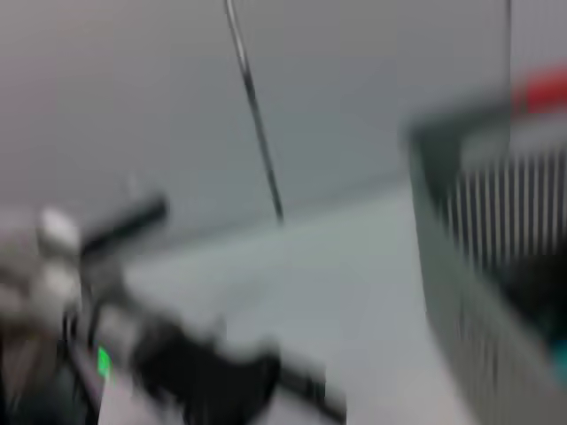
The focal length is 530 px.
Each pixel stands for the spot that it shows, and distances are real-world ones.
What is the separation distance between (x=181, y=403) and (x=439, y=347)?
258 millimetres

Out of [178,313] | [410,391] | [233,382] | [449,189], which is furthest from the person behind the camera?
[178,313]

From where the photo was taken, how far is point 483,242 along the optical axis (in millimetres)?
565

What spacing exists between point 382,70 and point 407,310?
348 millimetres

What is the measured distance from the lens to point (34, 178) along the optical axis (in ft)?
2.365

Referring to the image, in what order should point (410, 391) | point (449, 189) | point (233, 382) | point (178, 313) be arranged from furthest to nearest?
point (178, 313) > point (449, 189) > point (410, 391) > point (233, 382)

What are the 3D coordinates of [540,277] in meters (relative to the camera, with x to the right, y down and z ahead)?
(0.247, 0.062, 0.530)

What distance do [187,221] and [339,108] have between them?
0.272m

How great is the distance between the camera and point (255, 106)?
0.723 m

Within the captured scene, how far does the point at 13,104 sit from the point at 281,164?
1.148ft

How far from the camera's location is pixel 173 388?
14.06 inches

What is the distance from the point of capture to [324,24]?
0.688 metres

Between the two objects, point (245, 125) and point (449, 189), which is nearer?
point (449, 189)

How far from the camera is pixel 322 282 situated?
60.6 centimetres

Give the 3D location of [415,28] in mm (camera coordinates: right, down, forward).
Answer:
(166, -245, 713)

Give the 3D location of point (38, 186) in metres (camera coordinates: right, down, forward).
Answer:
(-0.336, -0.037, 0.727)

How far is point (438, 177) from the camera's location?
1.733 ft

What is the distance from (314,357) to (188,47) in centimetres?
40.7

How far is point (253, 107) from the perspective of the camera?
72.4 centimetres

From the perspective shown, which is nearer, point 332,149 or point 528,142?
point 528,142

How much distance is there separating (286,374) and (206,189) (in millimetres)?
447

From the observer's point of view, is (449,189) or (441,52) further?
(441,52)

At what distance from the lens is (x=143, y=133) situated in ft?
2.351
